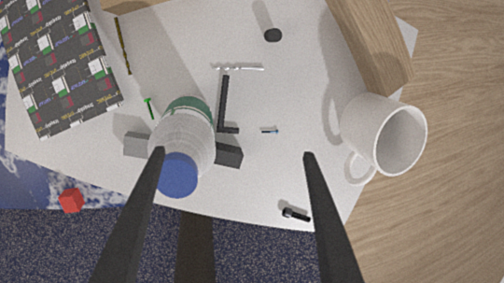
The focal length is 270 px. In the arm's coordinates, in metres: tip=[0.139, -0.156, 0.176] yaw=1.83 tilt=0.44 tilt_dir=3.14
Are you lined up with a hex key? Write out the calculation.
Hex key: pixel (222, 108)
Where the gripper would land: (218, 93)
Gap right in the picture: about 0.006 m
Gap up in the picture: about -0.017 m
Picture right, in the arm's axes = (cos(yaw), sin(yaw)) = (cos(1.83), sin(1.83)) = (-0.256, 0.967)
Picture up, in the arm's axes = (-sin(yaw), cos(yaw)) = (-0.967, -0.256)
Move = gap right * picture right + gap up * picture up = 0.006 * (-0.256, 0.967) + (-0.017) * (-0.967, -0.256) = (0.015, 0.010) m
New position = tip + move = (0.139, -0.156) + (0.015, 0.010) = (0.154, -0.146) m
Distance to move = sqrt(0.015^2 + 0.010^2) = 0.018 m
Lined up (within 0.02 m)? 0.018 < 0.02, so yes
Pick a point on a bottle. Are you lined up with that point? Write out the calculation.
Bottle: pixel (184, 143)
Where the gripper would land: (218, 93)
Gap right in the picture: about -0.031 m
Gap up in the picture: about -0.014 m
Picture right, in the arm's axes = (cos(yaw), sin(yaw)) = (cos(1.83), sin(1.83)) = (-0.256, 0.967)
Picture up, in the arm's axes = (-sin(yaw), cos(yaw)) = (-0.967, -0.256)
Move = gap right * picture right + gap up * picture up = -0.031 * (-0.256, 0.967) + (-0.014) * (-0.967, -0.256) = (0.021, -0.026) m
New position = tip + move = (0.139, -0.156) + (0.021, -0.026) = (0.160, -0.182) m
Distance to move = sqrt(0.021^2 + (-0.026)^2) = 0.033 m
Lined up (within 0.02 m)? 0.033 >= 0.02, so no
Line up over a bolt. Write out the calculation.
Bolt: pixel (149, 107)
Where the gripper would land: (218, 93)
Gap right in the picture: about -0.083 m
Gap up in the picture: about -0.017 m
Picture right, in the arm's axes = (cos(yaw), sin(yaw)) = (cos(1.83), sin(1.83)) = (-0.256, 0.967)
Picture up, in the arm's axes = (-sin(yaw), cos(yaw)) = (-0.967, -0.256)
Move = gap right * picture right + gap up * picture up = -0.083 * (-0.256, 0.967) + (-0.017) * (-0.967, -0.256) = (0.038, -0.076) m
New position = tip + move = (0.139, -0.156) + (0.038, -0.076) = (0.177, -0.232) m
Distance to move = sqrt(0.038^2 + (-0.076)^2) = 0.085 m
Lined up to begin with (within 0.02 m)? 0.085 >= 0.02, so no
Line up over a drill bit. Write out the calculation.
Drill bit: pixel (239, 67)
Where the gripper would land: (218, 93)
Gap right in the picture: about 0.025 m
Gap up in the picture: about 0.033 m
Picture right, in the arm's axes = (cos(yaw), sin(yaw)) = (cos(1.83), sin(1.83)) = (-0.256, 0.967)
Picture up, in the arm's axes = (-sin(yaw), cos(yaw)) = (-0.967, -0.256)
Move = gap right * picture right + gap up * picture up = 0.025 * (-0.256, 0.967) + 0.033 * (-0.967, -0.256) = (-0.038, 0.016) m
New position = tip + move = (0.139, -0.156) + (-0.038, 0.016) = (0.101, -0.140) m
Distance to move = sqrt((-0.038)^2 + 0.016^2) = 0.041 m
Lined up to begin with (within 0.02 m)? 0.041 >= 0.02, so no
